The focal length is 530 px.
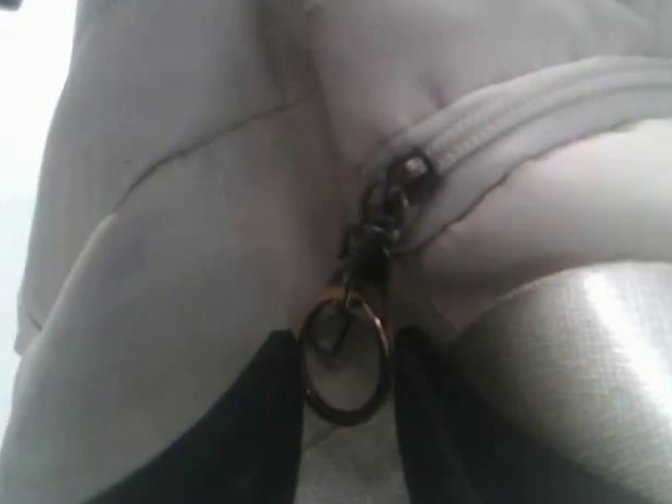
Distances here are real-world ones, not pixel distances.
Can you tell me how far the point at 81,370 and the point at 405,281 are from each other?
0.077m

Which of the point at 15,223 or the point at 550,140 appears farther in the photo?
the point at 15,223

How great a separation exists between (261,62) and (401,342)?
0.073 meters

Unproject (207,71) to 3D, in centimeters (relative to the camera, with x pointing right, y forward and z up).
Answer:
(-3.1, 12.6, 4.3)

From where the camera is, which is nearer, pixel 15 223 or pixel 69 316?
pixel 69 316

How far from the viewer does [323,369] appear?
0.117 meters

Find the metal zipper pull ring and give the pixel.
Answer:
(348, 418)

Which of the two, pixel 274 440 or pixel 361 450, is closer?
pixel 274 440

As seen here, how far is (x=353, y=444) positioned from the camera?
118 millimetres

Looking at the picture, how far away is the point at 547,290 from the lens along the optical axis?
89mm

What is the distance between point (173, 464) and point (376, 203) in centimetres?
6.1

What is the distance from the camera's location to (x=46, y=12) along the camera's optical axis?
31.9 cm

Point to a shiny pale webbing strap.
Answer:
[577,359]

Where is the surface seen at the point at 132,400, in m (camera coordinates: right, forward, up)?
(-0.047, 0.125, -0.034)

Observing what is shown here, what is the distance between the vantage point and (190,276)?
0.124m

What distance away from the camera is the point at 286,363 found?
0.101m

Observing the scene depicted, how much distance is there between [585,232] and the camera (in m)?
0.092

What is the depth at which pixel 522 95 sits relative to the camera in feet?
0.328
